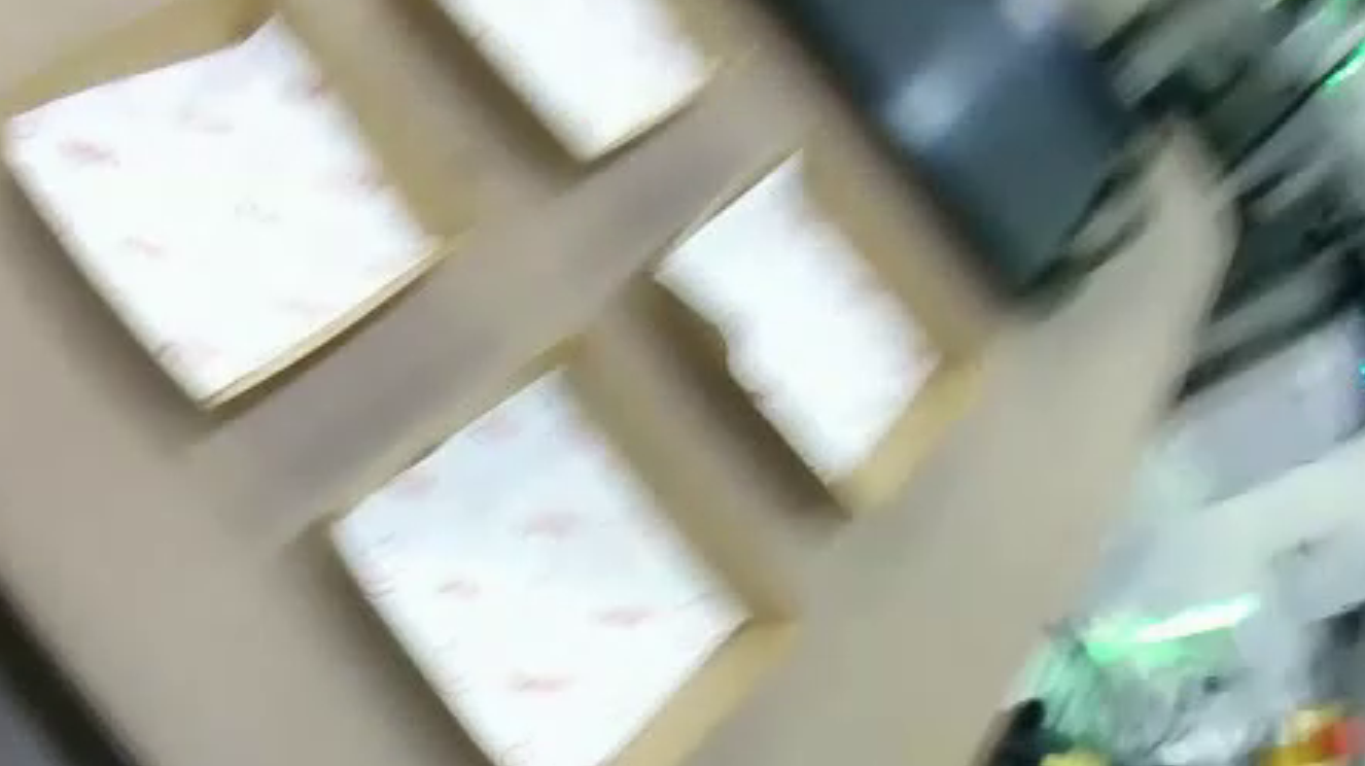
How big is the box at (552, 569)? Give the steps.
Physical size: about 14.7 cm
Opposite edges: (449, 436), (689, 746)
Size in the image = sqrt((689 - 449)^2 + (746 - 436)^2) = 392 px
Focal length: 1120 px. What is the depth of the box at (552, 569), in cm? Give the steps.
Distance = focal length * physical size / size in the image = 1120 * 14.7 / 392 = 42.0 cm
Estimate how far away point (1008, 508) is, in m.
0.552
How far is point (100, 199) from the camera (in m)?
0.382
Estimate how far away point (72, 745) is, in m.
0.317
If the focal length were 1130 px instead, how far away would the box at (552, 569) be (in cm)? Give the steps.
Distance = focal length * physical size / size in the image = 1130 * 14.7 / 392 = 42.4 cm
